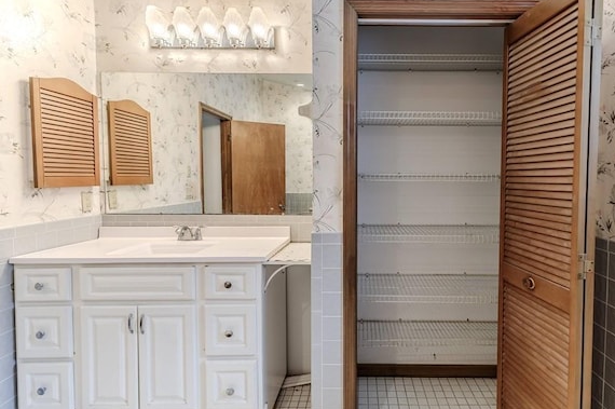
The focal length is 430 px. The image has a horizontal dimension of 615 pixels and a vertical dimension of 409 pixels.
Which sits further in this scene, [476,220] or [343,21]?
[476,220]

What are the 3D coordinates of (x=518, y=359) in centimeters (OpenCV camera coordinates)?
(88, 65, 177)

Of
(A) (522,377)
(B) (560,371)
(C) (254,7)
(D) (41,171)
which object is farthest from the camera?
(C) (254,7)

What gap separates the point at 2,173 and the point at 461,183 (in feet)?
7.97

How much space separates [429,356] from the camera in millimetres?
2756

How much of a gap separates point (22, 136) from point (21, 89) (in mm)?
223

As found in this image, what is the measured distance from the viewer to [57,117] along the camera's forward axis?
7.30ft

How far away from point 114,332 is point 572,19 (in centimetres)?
221

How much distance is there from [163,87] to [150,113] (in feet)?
0.57

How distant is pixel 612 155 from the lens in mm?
1569

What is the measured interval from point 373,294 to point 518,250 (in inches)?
43.2

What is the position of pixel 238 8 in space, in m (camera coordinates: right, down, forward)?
(-0.40, -1.15, 2.54)

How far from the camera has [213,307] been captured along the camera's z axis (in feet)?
6.52

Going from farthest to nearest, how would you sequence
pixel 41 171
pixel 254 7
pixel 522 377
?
pixel 254 7
pixel 41 171
pixel 522 377

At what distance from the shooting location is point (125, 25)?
8.43ft

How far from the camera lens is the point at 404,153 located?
2.64 meters

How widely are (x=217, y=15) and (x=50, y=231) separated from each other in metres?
1.52

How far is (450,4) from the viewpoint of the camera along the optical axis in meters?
1.80

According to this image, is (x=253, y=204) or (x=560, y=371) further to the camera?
(x=253, y=204)

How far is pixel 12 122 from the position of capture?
79.5 inches

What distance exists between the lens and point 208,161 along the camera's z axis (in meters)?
2.62

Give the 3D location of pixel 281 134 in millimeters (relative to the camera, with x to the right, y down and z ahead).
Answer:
(-157, -417, 2566)

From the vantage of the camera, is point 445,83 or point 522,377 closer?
point 522,377
